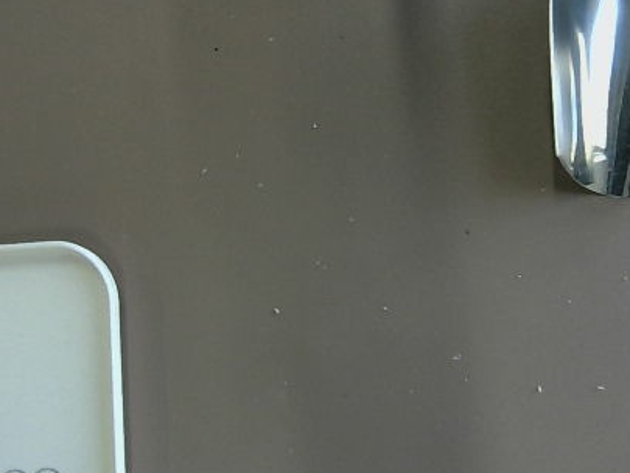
A string stretched from the surface at column 610, row 254 to the surface at column 103, row 243 would measure 0.27 m.
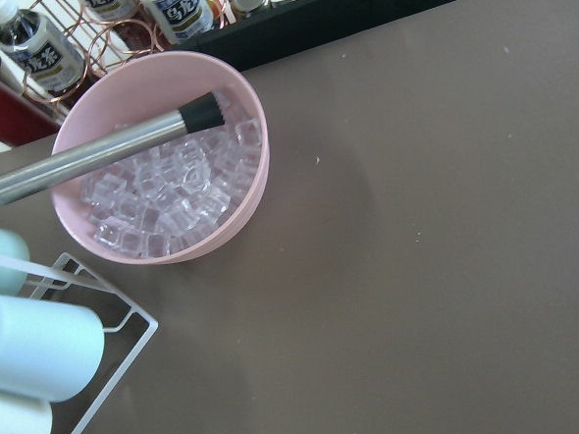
A string stretched from the surface at column 343, row 342 to the surface at column 20, row 204 would measure 0.39 m.
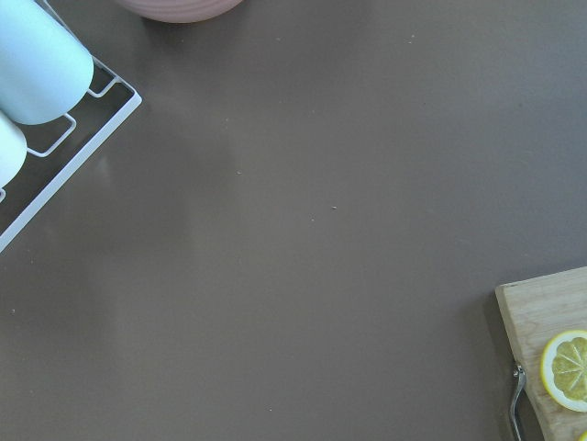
A string stretched from the surface at column 218, row 16 to the surface at column 189, row 152 would measure 0.14 m.
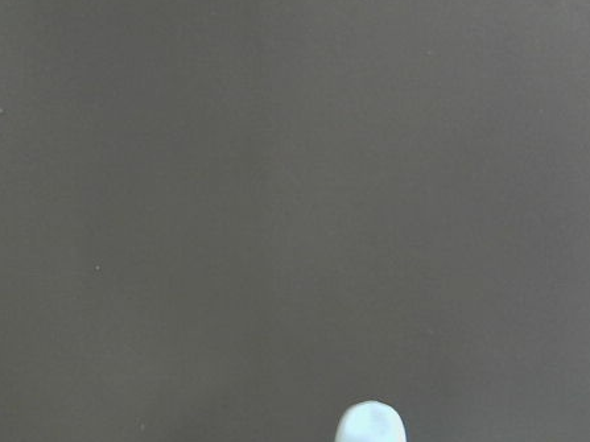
A string stretched from the surface at column 263, row 314 to the surface at column 189, row 323 would measure 0.03 m.
